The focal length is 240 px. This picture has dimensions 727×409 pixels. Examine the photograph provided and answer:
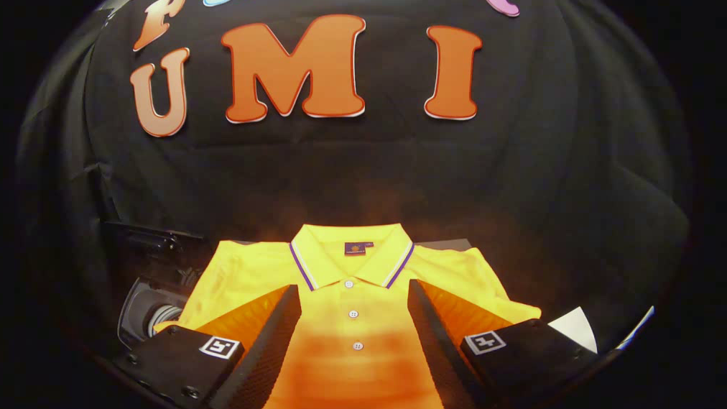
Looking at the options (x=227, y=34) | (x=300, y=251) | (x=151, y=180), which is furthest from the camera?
(x=151, y=180)

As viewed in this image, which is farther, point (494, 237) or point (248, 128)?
point (494, 237)

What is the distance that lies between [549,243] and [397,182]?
2.869 feet

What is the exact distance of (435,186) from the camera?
679 mm

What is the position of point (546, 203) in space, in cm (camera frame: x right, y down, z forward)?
(74.2, 0.5, 74.5)

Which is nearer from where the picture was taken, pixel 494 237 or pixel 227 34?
pixel 227 34

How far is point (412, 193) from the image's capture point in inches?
27.10

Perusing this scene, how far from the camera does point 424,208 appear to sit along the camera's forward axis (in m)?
0.718

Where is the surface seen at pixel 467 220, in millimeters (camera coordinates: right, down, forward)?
(357, 65, 756)

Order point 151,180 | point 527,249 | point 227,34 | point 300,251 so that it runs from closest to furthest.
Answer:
point 300,251, point 227,34, point 151,180, point 527,249

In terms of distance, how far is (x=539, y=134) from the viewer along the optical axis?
59.9cm

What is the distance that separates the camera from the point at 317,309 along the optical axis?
23.8cm

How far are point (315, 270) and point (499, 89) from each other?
70.5 centimetres

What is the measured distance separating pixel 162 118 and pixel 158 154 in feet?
0.497

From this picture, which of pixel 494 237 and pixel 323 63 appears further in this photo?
pixel 494 237

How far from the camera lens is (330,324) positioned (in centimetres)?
22.1

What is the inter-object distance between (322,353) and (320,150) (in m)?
0.536

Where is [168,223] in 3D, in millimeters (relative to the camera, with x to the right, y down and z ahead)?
(-785, 104, 710)

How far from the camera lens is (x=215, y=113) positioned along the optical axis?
514mm

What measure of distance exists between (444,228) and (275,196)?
559 mm

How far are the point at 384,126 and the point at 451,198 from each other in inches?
13.01

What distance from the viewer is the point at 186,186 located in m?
0.628

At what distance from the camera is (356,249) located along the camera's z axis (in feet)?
1.138
